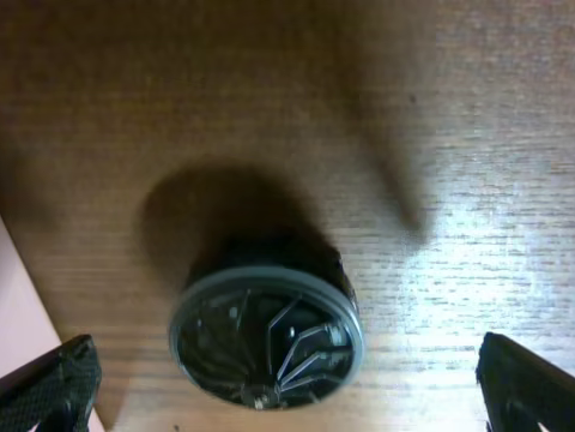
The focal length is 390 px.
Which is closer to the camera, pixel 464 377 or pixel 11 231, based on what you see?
pixel 11 231

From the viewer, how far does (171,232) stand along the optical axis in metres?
0.11

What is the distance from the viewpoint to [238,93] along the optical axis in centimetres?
9.1

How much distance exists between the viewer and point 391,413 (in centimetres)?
15.2

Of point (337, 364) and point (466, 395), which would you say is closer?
point (337, 364)

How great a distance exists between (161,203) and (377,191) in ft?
0.19

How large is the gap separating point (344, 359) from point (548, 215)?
6.8 centimetres

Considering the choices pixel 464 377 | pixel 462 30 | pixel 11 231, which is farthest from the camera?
pixel 464 377

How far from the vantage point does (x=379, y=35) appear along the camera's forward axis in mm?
85

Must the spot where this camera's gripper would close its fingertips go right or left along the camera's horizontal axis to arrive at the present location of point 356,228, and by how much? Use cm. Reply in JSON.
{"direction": "right", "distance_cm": 2.2}

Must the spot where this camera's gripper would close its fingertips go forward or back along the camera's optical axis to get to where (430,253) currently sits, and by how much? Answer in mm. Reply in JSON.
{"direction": "forward", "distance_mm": 19}

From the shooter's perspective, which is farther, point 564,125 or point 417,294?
point 417,294

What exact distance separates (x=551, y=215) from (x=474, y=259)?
0.02 meters

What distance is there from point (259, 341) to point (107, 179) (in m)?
0.06

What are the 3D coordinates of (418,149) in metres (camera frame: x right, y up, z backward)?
(0.033, 0.017, -0.099)

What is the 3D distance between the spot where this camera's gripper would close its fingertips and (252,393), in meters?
0.01

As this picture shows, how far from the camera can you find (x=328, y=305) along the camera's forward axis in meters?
0.09

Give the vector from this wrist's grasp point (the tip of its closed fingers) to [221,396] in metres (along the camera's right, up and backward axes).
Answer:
(-0.016, -0.015, -0.011)

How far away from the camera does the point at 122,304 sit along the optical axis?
12.5 centimetres

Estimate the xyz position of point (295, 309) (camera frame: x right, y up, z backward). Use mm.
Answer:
(2, -22, -94)

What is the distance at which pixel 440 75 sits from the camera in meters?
0.09

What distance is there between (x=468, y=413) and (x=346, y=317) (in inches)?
3.72

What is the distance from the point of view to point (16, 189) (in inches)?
4.10

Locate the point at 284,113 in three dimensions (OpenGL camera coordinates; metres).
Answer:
(-0.001, 0.025, -0.094)

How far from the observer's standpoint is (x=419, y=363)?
13.8 centimetres

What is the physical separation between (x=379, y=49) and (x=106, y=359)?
0.13 m

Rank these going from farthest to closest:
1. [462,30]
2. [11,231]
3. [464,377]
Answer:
[464,377] → [11,231] → [462,30]
